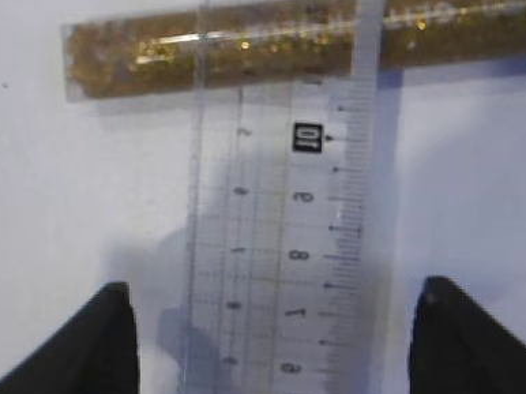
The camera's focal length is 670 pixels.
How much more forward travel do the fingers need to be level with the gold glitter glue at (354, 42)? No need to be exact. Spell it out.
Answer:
one centimetre
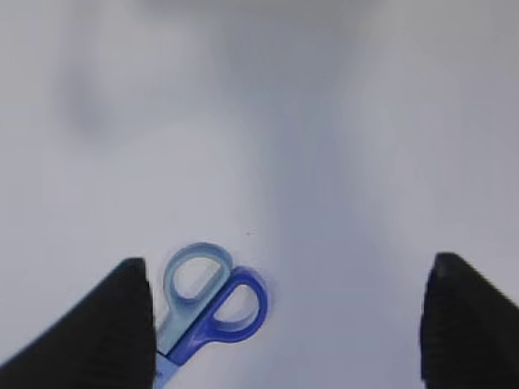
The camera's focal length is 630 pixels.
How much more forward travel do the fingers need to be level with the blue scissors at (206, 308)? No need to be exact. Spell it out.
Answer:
fourteen centimetres
